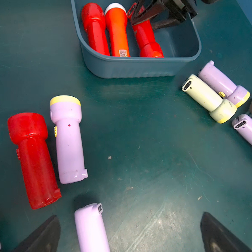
What direction, left or right, puts the gripper in line with the loose red flashlight at 32,159?
left

How far does the yellow-ringed lilac flashlight at 68,139 sit to either side of the jaws in metres? Use signs: + is left.
+0.086

